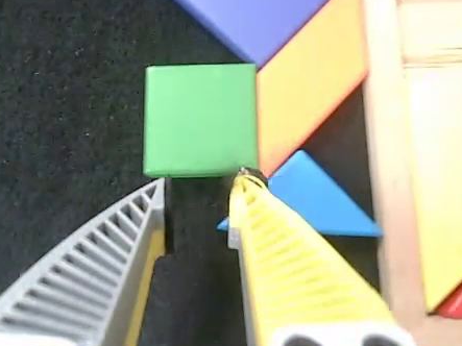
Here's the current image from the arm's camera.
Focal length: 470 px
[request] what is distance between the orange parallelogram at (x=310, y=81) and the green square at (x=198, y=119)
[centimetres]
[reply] approximately 3.7 centimetres
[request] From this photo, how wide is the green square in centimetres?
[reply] approximately 3.4 centimetres
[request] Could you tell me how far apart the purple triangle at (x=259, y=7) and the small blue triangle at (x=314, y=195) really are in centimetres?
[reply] approximately 6.3 centimetres
